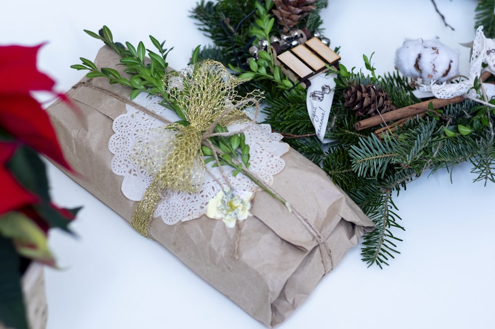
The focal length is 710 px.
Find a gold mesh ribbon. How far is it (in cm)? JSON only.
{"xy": [187, 138], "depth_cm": 47.5}
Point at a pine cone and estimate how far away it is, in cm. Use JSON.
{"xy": [367, 100], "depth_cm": 51.0}
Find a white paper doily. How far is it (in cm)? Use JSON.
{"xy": [209, 189], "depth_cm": 47.6}
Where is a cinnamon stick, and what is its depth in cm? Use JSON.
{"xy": [405, 112], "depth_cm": 52.0}
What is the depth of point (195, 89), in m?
0.491
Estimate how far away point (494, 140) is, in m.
0.515
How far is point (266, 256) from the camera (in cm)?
46.1
